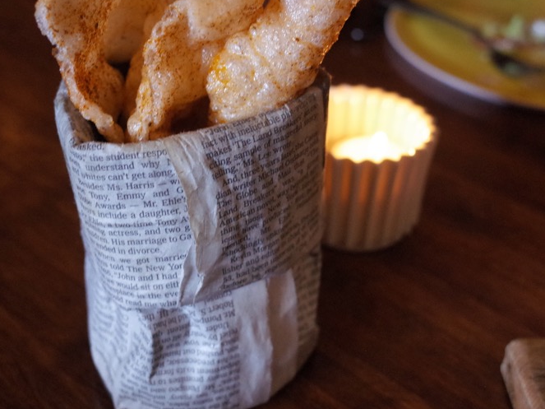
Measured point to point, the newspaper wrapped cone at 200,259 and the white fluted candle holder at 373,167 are 4.4 in apart.
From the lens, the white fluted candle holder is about 15.7 in away.
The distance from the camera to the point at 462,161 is 18.6 in.
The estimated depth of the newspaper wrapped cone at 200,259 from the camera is 12.3 in.
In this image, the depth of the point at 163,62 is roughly 12.5 in.
